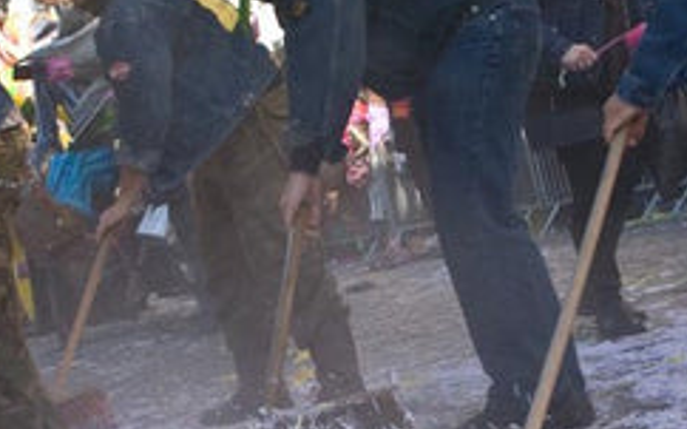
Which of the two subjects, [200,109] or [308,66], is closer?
[308,66]

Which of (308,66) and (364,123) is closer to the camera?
(308,66)

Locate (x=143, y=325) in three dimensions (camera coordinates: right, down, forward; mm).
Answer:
(-1639, 907, 12499)

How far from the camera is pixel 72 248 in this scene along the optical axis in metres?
11.7

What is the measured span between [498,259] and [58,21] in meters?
7.01

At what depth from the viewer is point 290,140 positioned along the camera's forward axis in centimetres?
452

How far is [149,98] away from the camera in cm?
567

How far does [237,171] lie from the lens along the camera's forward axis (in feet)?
19.4

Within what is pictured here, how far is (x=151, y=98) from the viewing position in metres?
5.67

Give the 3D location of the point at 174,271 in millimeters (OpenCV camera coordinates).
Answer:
(-1394, 468, 12600)

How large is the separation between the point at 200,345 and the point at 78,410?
353cm

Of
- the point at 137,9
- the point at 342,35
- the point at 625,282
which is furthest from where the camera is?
the point at 625,282

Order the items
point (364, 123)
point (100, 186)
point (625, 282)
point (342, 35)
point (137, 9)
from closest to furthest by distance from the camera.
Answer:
point (342, 35) < point (137, 9) < point (625, 282) < point (100, 186) < point (364, 123)

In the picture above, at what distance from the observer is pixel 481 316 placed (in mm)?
4467

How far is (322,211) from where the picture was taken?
5.07 m

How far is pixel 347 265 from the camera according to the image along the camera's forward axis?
1414cm

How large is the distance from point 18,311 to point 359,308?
5.98m

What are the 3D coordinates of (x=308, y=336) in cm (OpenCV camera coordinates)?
(-13, 45, 572)

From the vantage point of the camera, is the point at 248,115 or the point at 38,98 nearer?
the point at 248,115

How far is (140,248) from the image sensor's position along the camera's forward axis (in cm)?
1226

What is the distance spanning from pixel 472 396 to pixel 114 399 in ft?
9.50

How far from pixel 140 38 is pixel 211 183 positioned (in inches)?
27.1

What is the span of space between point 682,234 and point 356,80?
19.0 ft
